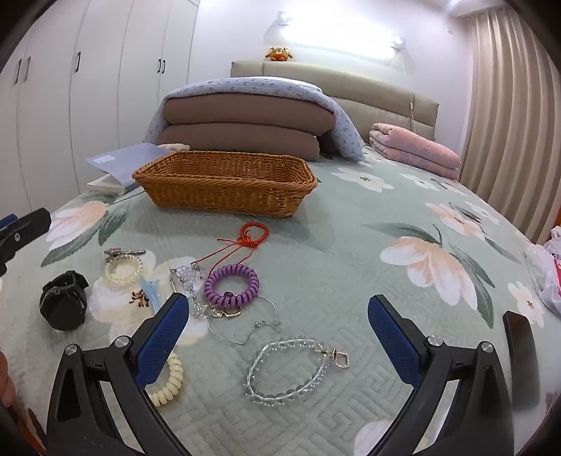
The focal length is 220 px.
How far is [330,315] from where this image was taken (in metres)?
0.183

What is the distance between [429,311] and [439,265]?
0.372 feet

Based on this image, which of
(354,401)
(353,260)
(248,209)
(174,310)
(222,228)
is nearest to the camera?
(174,310)

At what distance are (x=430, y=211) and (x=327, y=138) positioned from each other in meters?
0.506

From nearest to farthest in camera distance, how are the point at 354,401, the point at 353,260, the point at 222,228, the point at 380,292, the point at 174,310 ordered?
1. the point at 174,310
2. the point at 354,401
3. the point at 380,292
4. the point at 353,260
5. the point at 222,228

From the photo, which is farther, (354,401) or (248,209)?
(248,209)

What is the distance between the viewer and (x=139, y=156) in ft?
1.484

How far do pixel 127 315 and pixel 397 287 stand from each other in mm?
285

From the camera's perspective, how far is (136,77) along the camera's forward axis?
0.950 m

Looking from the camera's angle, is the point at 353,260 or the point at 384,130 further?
the point at 384,130

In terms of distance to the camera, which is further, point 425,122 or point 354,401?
point 425,122

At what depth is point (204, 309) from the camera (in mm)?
175

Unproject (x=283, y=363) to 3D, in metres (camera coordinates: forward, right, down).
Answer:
(0.141, 0.003, 0.097)

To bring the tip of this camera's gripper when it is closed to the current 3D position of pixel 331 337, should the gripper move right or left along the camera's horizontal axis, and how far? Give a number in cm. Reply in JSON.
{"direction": "right", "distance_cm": 4.3}

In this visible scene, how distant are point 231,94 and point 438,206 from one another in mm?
757

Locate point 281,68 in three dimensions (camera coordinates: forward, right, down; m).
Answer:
(1.362, 0.018, -1.326)

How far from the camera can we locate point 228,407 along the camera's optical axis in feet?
0.348

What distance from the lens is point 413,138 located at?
1039 millimetres

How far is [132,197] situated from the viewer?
13.64 inches

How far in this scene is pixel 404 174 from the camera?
0.816 metres

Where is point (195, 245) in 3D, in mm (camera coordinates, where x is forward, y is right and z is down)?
(250, -103, 13)

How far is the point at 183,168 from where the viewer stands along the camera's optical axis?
414 mm

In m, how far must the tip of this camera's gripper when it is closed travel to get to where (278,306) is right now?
0.066

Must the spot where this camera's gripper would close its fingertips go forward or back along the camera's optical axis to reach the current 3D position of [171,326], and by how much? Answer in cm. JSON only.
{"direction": "back", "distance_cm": 4.3}

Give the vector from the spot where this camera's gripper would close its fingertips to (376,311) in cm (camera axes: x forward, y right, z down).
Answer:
(-3.1, 4.9, 0.3)

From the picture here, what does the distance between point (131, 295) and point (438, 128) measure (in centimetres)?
243.6

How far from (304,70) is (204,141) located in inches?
50.05
